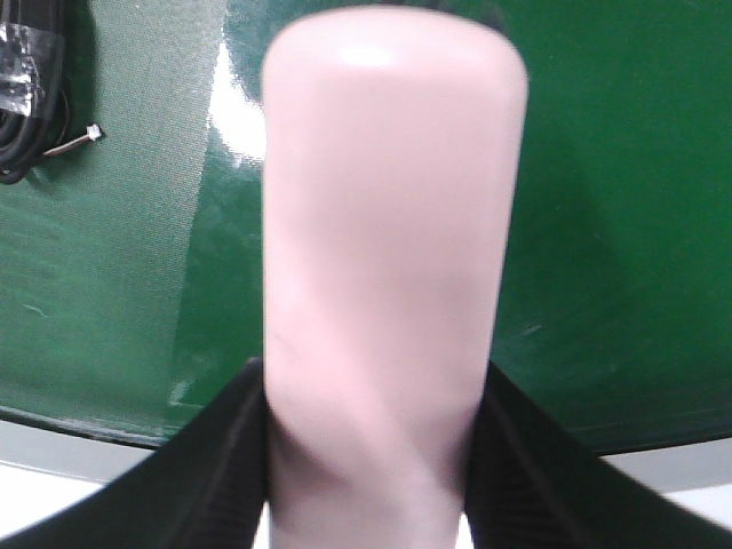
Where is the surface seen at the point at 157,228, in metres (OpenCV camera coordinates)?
(-0.098, -0.013, 0.268)

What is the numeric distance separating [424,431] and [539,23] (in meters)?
0.21

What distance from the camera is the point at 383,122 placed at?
0.276 ft

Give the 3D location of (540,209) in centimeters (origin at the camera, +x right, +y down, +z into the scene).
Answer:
(7.9, -2.1, 25.8)

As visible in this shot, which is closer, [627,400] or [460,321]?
[460,321]

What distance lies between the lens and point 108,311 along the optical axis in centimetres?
27.7

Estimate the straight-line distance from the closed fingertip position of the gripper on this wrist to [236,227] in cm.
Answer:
16.4

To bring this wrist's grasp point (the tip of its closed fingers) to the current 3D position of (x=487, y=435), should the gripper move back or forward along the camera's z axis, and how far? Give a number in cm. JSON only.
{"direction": "back", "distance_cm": 2.2}

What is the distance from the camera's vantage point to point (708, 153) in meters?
0.25

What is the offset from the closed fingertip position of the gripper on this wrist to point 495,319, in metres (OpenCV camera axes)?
(0.059, -0.001, 0.138)

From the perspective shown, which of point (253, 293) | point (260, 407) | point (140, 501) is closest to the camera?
point (140, 501)

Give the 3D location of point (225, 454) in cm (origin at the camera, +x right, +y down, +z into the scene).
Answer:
(-2.2, 3.1, 8.7)

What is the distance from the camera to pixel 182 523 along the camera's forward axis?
3.00 inches

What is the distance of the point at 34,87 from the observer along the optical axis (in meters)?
0.23

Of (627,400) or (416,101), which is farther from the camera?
(627,400)

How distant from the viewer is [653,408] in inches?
10.75

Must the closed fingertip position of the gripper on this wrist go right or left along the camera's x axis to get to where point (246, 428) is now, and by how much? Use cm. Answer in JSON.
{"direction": "left", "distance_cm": 2.1}

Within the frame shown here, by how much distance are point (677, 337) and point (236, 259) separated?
0.21 meters

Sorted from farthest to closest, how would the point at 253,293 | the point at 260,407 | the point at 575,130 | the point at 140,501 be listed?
the point at 253,293, the point at 575,130, the point at 260,407, the point at 140,501

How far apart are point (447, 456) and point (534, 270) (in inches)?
7.75

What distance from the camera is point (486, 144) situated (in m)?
0.09

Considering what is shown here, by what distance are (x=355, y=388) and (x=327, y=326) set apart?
12 mm

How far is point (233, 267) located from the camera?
0.886ft

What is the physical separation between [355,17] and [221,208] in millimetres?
192

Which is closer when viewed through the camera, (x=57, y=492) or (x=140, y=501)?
(x=140, y=501)

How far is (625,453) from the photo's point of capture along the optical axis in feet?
0.87
